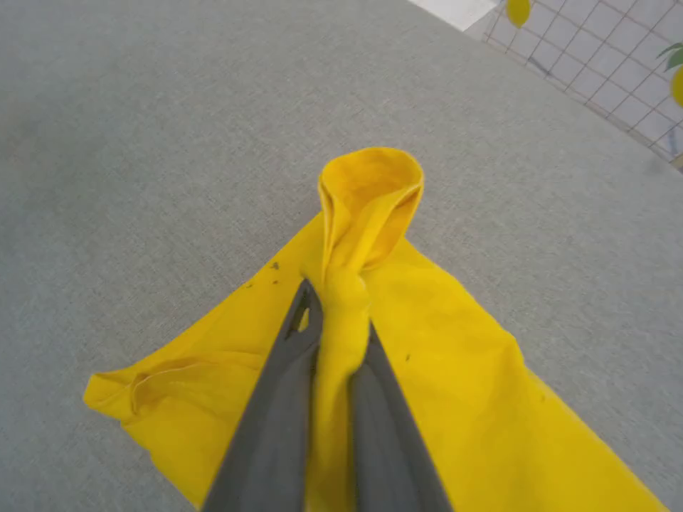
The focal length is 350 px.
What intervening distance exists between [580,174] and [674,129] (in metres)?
0.627

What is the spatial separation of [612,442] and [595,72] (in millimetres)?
760

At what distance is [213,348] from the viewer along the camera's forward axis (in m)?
0.170

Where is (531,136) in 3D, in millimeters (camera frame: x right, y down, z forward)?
(143, -91, 275)

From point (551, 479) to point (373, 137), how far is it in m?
0.216

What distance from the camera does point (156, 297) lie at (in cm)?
19.3

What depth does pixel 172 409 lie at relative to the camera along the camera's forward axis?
159 millimetres

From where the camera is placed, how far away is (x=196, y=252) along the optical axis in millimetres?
203

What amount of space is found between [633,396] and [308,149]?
24.0cm

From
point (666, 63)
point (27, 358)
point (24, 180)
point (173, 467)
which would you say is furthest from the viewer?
point (666, 63)

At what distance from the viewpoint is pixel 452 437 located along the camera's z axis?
160mm

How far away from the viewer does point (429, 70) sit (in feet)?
0.957

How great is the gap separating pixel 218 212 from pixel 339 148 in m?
0.094

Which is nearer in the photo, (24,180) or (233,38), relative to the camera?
(24,180)

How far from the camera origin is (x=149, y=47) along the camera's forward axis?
0.267 metres

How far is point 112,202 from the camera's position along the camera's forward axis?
0.211m

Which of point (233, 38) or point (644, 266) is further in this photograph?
point (233, 38)

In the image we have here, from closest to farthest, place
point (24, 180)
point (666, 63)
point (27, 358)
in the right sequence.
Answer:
point (27, 358)
point (24, 180)
point (666, 63)

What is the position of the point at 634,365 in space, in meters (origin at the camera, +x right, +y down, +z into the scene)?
(0.167, 0.063, 0.208)

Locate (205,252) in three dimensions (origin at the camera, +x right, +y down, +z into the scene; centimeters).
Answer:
(-8.0, -0.2, 20.4)

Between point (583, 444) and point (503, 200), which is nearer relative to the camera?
point (583, 444)

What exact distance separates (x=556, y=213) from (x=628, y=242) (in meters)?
0.051

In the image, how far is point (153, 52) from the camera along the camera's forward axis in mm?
265
